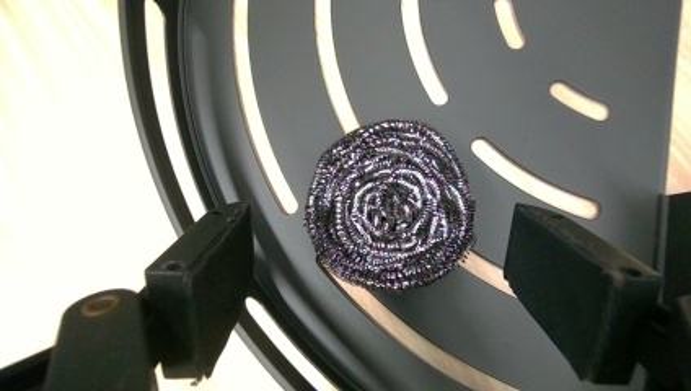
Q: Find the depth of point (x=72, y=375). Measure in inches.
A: The depth is 2 in.
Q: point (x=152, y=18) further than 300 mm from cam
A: Nope
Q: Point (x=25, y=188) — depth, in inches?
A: Its depth is about 7 in.
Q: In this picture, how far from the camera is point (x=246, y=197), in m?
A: Looks like 0.16 m.
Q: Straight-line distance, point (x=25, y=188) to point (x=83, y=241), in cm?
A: I get 4 cm.
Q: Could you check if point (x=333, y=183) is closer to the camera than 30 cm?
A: Yep
